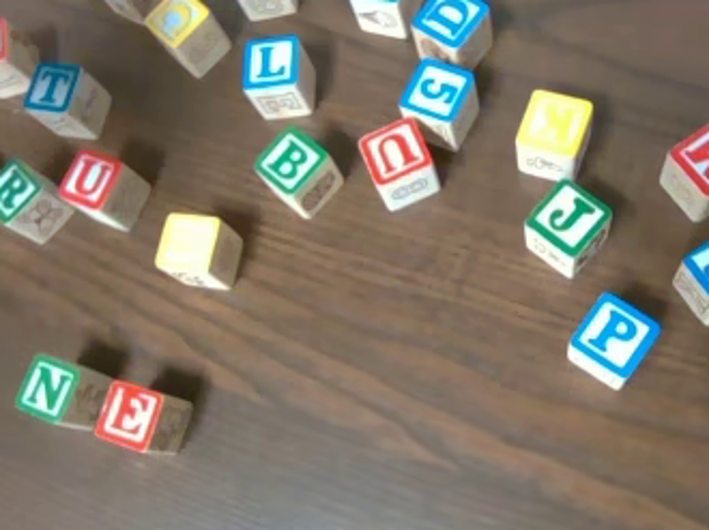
If the yellow-faced cube at pixel (200, 245) were moved to the other side of the yellow block at pixel (553, 131), which way would it travel in the picture, left or right? Answer: right
After mirroring the image left-to-right, would the yellow block at pixel (553, 131) sit to the right or left of the yellow-faced cube at pixel (200, 245)? Answer: left
